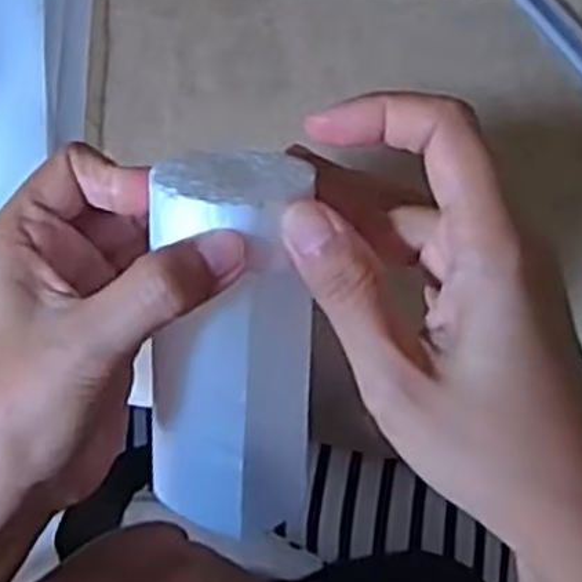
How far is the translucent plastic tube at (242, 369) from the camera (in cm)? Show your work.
Edge pixels: (235, 150), (235, 538)
Real size ≈ 12.1 cm
Size in the image = 538 - 150 = 388 px
Focal length ≈ 980 px
Distance = focal length × real size / size in the image = 980 × 12.1 / 388 = 30.6 cm
